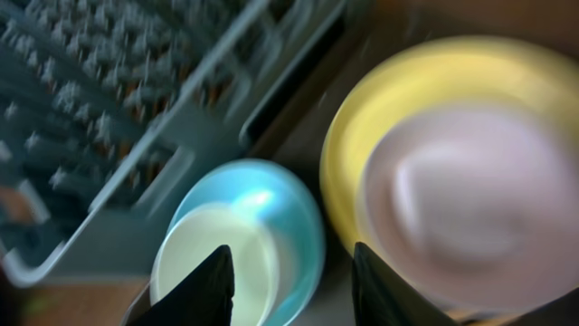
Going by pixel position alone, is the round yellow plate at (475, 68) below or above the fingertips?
above
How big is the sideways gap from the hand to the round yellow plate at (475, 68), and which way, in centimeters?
right by 14.3
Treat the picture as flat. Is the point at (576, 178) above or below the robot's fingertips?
above
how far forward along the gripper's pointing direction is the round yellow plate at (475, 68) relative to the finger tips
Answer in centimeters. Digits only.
16.1
